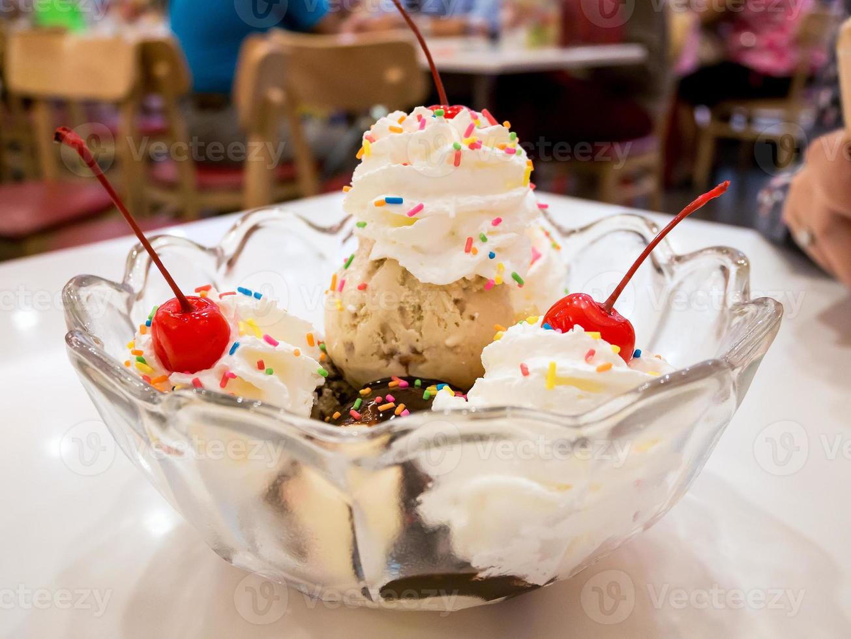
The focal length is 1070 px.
farther from lens, the red maraschino cherry at [178, 315] or the glass dessert bowl = the red maraschino cherry
sensor-to-whipped cream swirl at [553, 371] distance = 10.5 inches
nearest to cam (pixel [324, 488]|pixel [68, 407]) = pixel [324, 488]
3D distance between the whipped cream swirl at [553, 371] and the glass dessert bowl at [426, 463] = 1.9 inches
pixel [160, 423] z distance from camera = 9.6 inches
distance from camera to pixel [263, 437] = 9.3 inches
range the red maraschino cherry at [178, 315] to pixel [68, 407] = 3.6 inches
